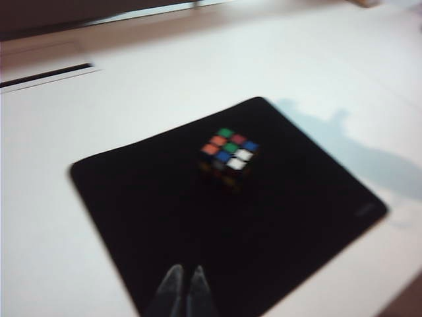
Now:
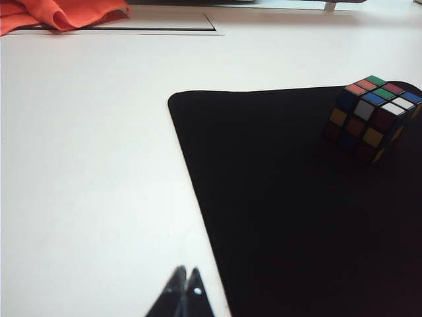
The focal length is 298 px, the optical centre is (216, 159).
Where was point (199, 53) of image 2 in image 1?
[82, 102]
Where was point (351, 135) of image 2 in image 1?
[215, 178]
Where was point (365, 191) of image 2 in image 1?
[228, 221]
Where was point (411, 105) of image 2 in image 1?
[250, 155]
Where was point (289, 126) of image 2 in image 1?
[172, 174]
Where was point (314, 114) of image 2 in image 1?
[190, 154]
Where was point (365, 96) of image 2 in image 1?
[216, 155]
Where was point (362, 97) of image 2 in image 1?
[214, 156]
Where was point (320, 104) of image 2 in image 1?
[195, 140]
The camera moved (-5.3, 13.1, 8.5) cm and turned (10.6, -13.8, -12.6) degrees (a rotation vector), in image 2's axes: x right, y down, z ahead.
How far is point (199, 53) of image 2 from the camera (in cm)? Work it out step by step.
In image 1: (82, 102)
Lens distortion: small
Corrected for the turn = (82, 102) rotated by (-10.6, 13.8, 12.6) degrees = (171, 142)
Shift in y = 142 − 53 = 89 px
Pixels from centre = 142 − 159 = -17 px
Depth = (focal length × move down − pixels from centre × move ahead) ÷ shift = (298 × 13.1 − (-17) × 8.5) ÷ 89 = (3903.8 − (-144.5)) ÷ 89 = 4048.3 ÷ 89 = 45.5 cm
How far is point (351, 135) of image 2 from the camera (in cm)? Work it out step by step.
In image 1: (215, 178)
Lens distortion: small
Corrected for the turn = (215, 178) rotated by (-10.6, 13.8, 12.6) degrees = (278, 243)
Shift in y = 243 − 135 = 108 px
Pixels from centre = 243 − 159 = 84 px
Depth = (focal length × move down − pixels from centre × move ahead) ÷ shift = (298 × 13.1 − 84 × 8.5) ÷ 108 = (3903.8 − 714) ÷ 108 = 3189.8 ÷ 108 = 29.5 cm
